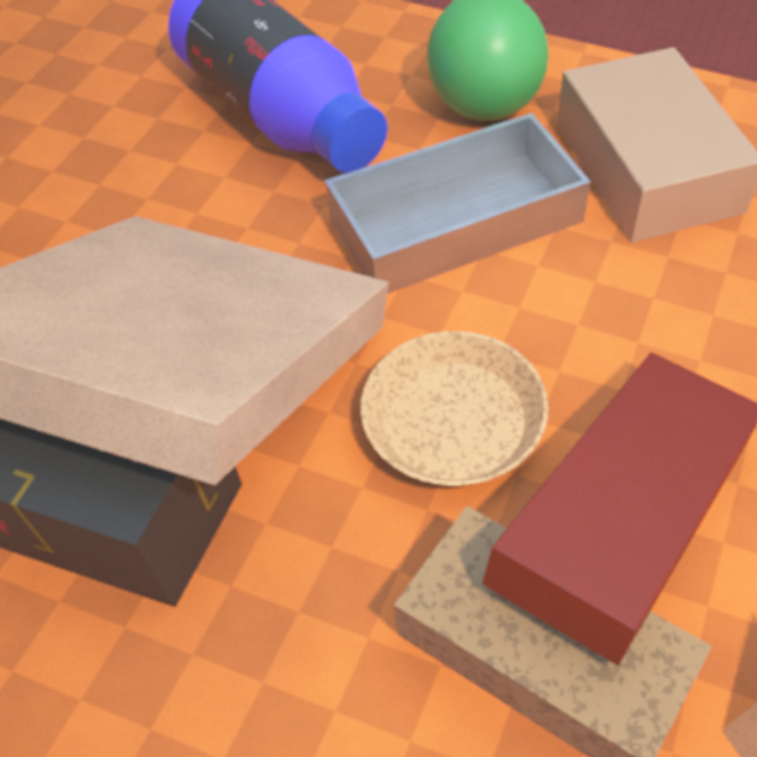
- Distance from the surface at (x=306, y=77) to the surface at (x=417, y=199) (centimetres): 6.7
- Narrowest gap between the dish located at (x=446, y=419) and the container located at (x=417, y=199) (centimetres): 3.5
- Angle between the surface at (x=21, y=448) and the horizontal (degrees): 0
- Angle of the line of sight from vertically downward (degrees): 37
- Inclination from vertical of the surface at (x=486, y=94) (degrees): 1
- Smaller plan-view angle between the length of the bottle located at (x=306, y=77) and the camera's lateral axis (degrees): 52
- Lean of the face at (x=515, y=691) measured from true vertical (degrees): 1
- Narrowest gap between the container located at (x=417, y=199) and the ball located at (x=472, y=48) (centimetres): 1.0
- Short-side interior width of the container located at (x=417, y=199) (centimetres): 4.4
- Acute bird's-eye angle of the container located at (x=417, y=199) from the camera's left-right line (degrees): 24
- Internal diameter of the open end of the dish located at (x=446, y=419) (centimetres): 6.3
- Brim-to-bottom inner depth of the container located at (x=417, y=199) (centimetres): 2.0
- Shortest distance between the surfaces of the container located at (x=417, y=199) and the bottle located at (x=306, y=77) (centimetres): 1.1
